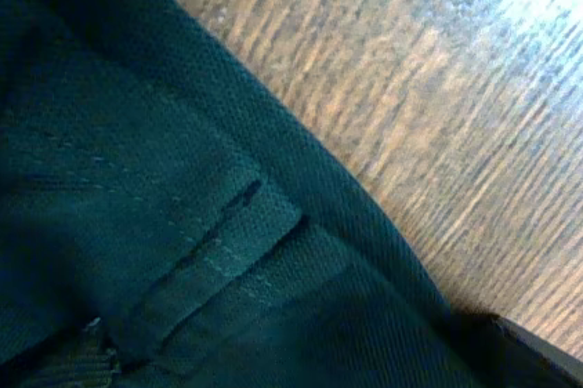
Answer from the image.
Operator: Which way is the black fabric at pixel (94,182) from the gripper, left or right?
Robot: Left, no doubt.
